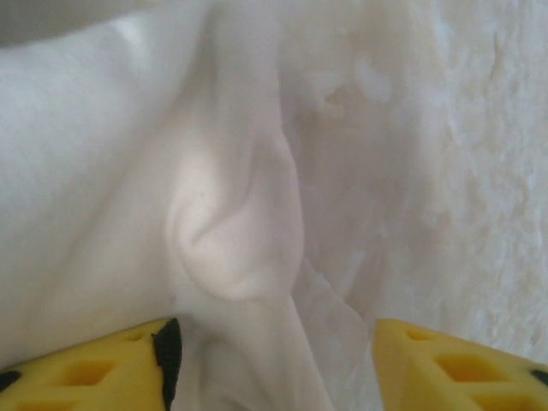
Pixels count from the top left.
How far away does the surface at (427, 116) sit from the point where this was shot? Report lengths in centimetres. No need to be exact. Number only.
18
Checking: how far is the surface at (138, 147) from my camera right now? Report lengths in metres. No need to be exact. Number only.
0.11
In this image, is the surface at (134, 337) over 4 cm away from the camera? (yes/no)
Yes.
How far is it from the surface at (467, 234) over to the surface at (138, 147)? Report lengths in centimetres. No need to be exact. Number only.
20
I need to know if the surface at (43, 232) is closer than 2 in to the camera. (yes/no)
No.
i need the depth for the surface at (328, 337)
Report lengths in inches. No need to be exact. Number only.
6
